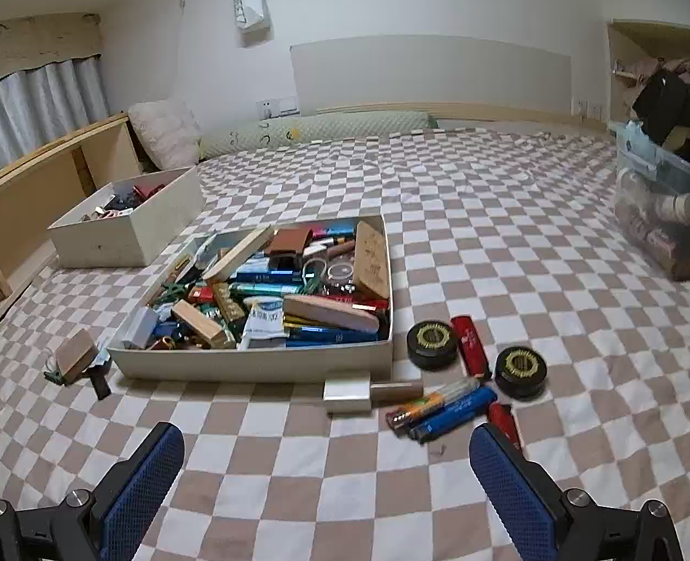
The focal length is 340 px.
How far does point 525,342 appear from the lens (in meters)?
0.299

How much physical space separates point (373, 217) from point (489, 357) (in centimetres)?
27.1

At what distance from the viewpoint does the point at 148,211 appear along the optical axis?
0.563 m

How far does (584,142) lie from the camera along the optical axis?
944 mm

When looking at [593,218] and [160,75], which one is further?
[160,75]

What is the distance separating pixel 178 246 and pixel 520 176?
2.531 feet

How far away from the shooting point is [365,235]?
1.455 feet

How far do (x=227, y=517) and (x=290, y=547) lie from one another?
5.3 centimetres

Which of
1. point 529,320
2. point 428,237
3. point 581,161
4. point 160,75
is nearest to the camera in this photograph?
point 529,320

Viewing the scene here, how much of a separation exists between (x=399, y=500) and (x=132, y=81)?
1714 mm

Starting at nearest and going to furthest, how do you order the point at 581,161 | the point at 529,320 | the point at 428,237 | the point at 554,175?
the point at 529,320, the point at 428,237, the point at 554,175, the point at 581,161

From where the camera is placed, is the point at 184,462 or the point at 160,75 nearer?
the point at 184,462

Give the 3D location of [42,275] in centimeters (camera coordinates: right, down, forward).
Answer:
(-73.2, -4.7, 57.9)

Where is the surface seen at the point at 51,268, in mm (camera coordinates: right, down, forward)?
(-723, -62, 605)

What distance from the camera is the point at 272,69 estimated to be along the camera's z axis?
1135 millimetres

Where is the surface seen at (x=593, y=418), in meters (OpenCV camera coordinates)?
(0.212, 0.105, 0.209)

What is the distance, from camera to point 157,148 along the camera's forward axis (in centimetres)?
100.2

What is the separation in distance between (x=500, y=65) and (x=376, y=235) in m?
1.174

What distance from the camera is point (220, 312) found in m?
0.342

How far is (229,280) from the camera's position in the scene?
392 mm

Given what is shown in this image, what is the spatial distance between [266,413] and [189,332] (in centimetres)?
11.9

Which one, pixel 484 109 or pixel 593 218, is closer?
pixel 593 218

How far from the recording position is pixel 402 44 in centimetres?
105.7
